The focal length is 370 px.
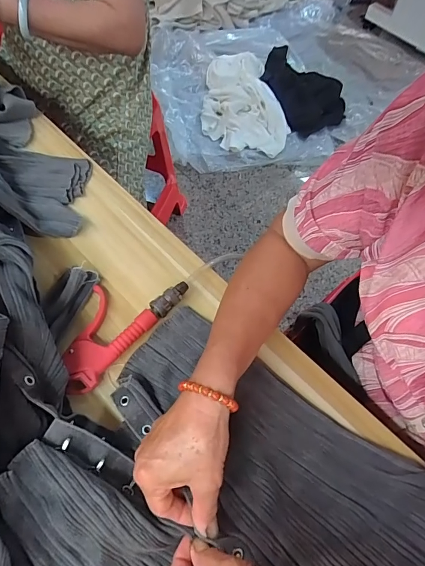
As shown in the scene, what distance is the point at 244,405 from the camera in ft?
1.275

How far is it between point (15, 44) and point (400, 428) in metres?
0.908

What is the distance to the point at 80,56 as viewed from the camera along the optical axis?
2.272 ft

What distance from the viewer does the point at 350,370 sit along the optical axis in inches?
19.06

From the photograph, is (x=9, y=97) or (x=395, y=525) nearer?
(x=395, y=525)

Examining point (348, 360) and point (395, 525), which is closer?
point (395, 525)

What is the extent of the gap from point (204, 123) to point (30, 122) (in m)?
1.139

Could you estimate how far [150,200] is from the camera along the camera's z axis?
145.1 centimetres

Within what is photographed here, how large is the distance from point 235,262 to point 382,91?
3.949ft

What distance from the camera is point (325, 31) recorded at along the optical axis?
1970 mm

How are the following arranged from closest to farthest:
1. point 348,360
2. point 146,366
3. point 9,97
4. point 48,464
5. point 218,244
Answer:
point 48,464
point 146,366
point 348,360
point 9,97
point 218,244

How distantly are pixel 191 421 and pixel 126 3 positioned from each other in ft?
2.161

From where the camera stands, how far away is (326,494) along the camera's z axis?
0.356m

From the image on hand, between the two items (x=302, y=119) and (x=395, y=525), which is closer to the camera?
(x=395, y=525)

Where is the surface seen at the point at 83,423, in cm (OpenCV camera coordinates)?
(-13.1, 14.2, 37.4)

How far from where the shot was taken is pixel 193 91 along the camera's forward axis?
1.686 metres

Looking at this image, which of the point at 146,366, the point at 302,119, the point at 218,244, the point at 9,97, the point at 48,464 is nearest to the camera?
the point at 48,464

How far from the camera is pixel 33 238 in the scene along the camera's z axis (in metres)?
0.486

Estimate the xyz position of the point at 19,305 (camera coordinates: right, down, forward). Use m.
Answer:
(-0.192, 0.022, 0.367)

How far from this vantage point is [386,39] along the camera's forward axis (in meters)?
1.903

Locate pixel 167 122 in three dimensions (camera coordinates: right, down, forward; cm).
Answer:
(-19.5, -70.2, 161.0)

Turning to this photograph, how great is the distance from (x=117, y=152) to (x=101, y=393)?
54.7 cm

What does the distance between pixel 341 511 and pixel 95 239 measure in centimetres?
42.1
